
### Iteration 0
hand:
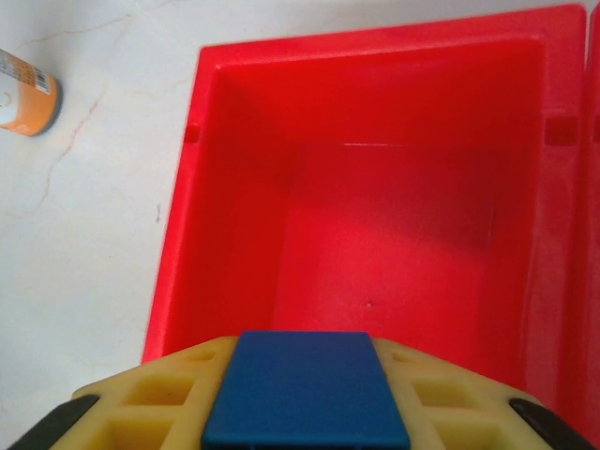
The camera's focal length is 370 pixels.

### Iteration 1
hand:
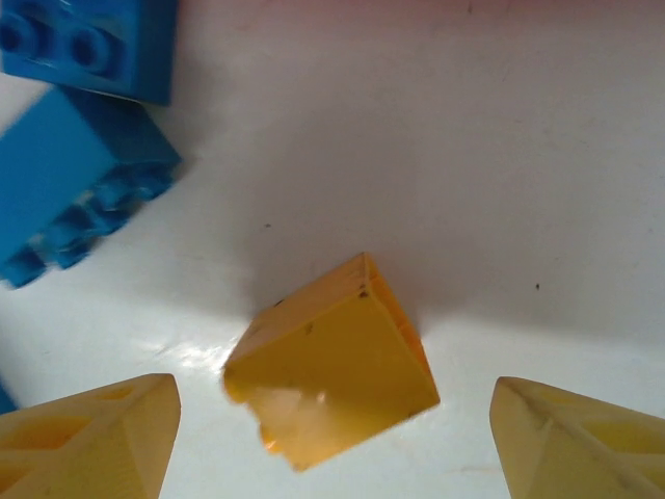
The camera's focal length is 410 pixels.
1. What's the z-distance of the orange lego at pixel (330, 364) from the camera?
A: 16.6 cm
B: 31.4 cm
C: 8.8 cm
C: 8.8 cm
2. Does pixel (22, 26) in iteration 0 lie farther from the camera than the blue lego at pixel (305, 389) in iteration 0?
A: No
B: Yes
B: Yes
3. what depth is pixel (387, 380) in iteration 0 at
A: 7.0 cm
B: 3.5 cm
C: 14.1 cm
A: 7.0 cm
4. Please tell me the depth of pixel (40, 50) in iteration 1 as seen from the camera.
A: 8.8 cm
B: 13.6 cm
A: 8.8 cm
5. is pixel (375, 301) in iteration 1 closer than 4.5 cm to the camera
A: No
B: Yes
A: No
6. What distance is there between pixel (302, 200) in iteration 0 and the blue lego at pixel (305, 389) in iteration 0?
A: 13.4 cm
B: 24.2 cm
A: 13.4 cm
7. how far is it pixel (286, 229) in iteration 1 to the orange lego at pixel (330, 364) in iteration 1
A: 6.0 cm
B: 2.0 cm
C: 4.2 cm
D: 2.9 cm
C: 4.2 cm
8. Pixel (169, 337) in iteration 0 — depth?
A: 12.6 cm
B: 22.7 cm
A: 12.6 cm
